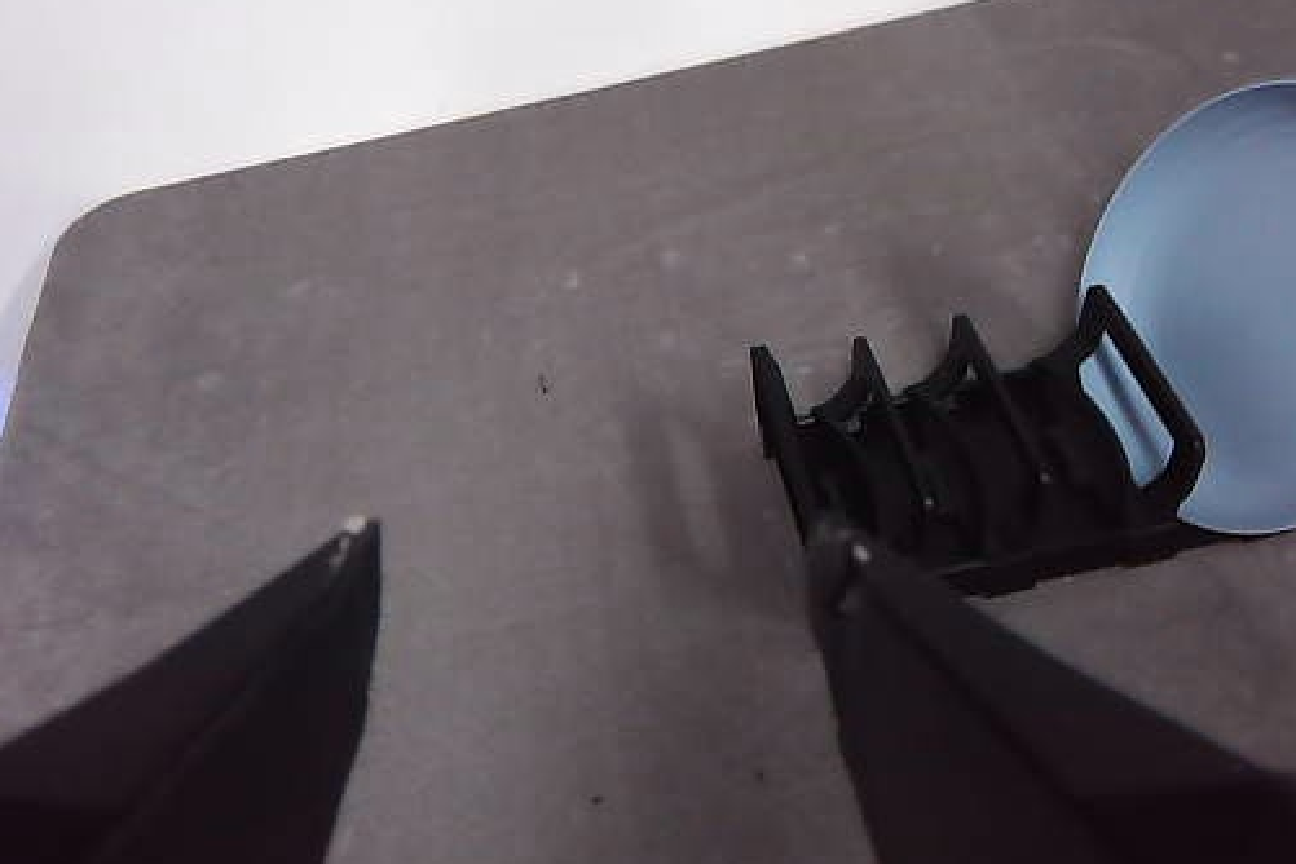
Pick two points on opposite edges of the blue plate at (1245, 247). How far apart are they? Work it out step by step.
Physical span ≈ 19.8 cm
Opposite edges: (1244, 89), (1244, 534)
Span in the image = 534 - 89 = 445 px
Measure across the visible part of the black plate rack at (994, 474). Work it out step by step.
Physical span ≈ 17.7 cm
Opposite edges: (786, 486), (1188, 413)
Span in the image = √((1188 - 786)² + (486 - 413)²) = 409 px
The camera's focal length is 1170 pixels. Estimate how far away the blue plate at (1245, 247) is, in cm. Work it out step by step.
Distance from the camera = focal length · physical span / span in the image = 1170 · 19.8 / 445 = 52.1 cm
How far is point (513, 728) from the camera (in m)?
0.55
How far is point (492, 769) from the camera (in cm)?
53.9
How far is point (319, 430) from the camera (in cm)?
70.0
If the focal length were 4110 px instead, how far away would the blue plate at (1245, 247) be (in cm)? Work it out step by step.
Distance from the camera = focal length · physical span / span in the image = 4110 · 19.8 / 445 = 182.9 cm
